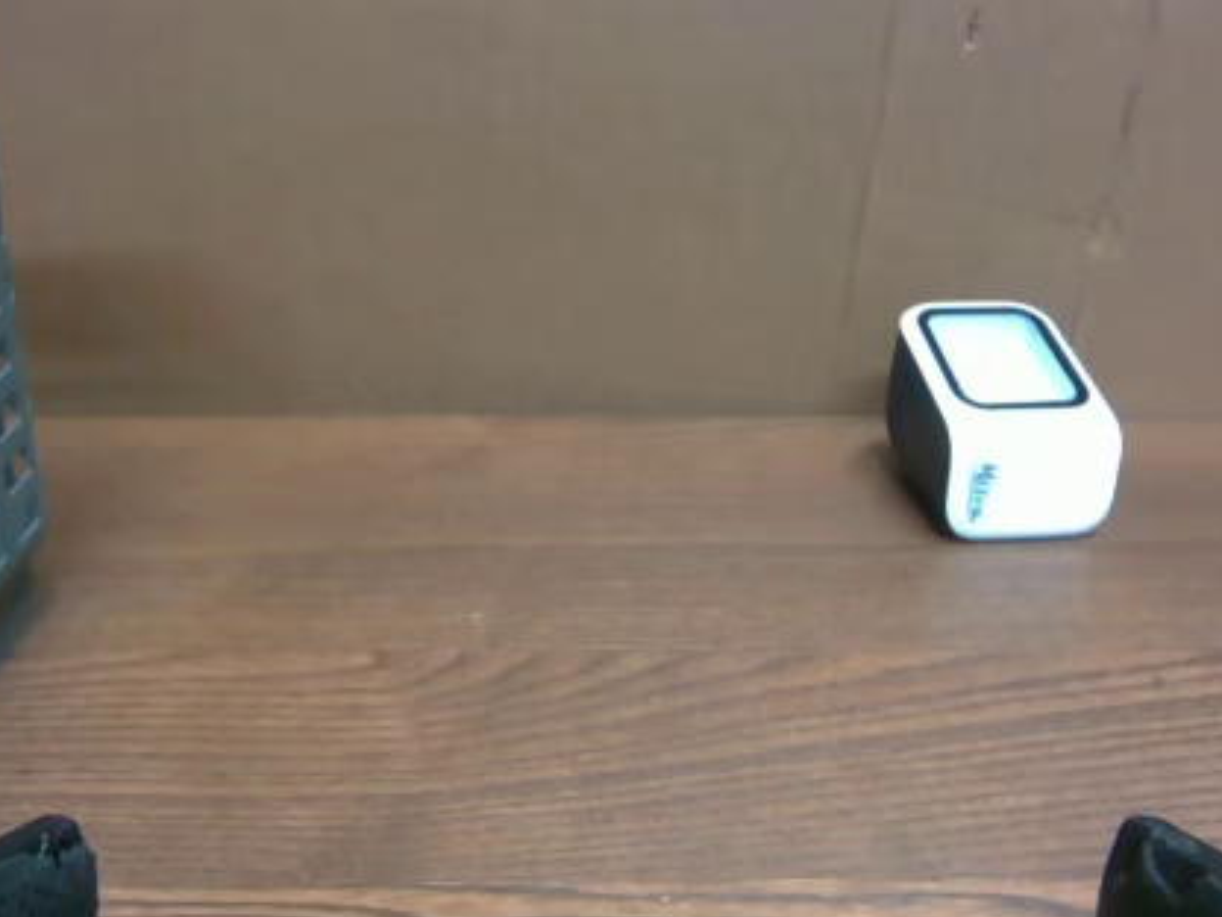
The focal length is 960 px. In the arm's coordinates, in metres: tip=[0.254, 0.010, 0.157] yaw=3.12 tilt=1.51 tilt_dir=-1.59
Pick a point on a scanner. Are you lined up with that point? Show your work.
Scanner: pixel (1000, 421)
Going straight down, the gripper lands: below the image
Offset right in the image ~ 0.201 m
Offset up in the image ~ 0.353 m
Image right, in the arm's axes = (cos(yaw), sin(yaw)) = (cos(3.12), sin(3.12)) = (-1.000, 0.022)
Image up, in the arm's axes = (-sin(yaw), cos(yaw)) = (-0.022, -1.000)
Move = offset right * image right + offset up * image up = 0.201 * (-1.000, 0.022) + 0.353 * (-0.022, -1.000) = (-0.209, -0.349) m
Target = tip + move = (0.254, 0.010) + (-0.209, -0.349) = (0.045, -0.339) m
Distance to move = sqrt((-0.209)**2 + (-0.349)**2) = 0.407 m
Lined up (within 0.02 m)? 0.407 >= 0.02, so no
